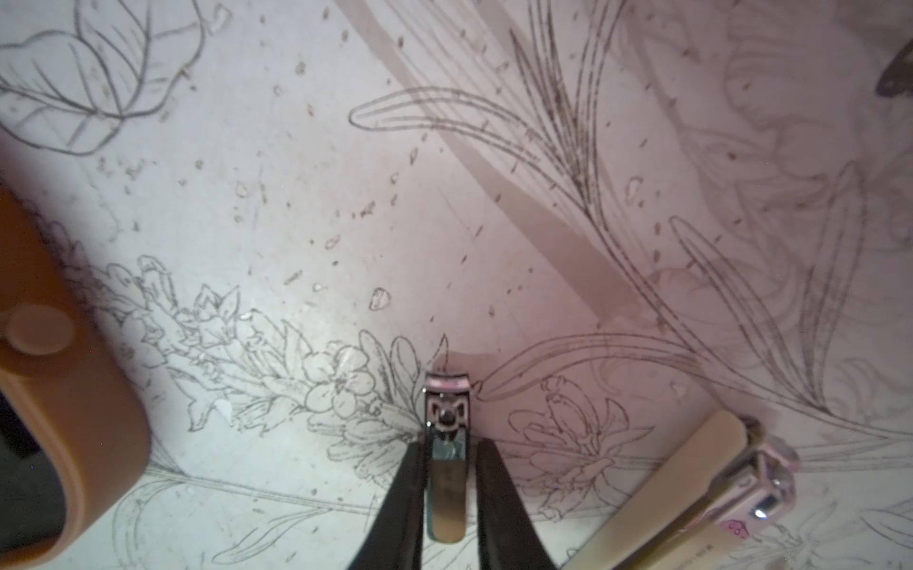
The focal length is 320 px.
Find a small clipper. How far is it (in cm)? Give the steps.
Pixel: (445, 388)
Edges: (445, 542), (446, 374)
Span in pixels = √((446 - 445)² + (542 - 374)²) = 168 px
True span ≈ 4.9 cm
Depth = focal length · true span / span in pixels = 320 · 4.9 / 168 = 9.3 cm
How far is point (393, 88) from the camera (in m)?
0.07
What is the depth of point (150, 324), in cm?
9.0
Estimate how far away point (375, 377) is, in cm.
9.2
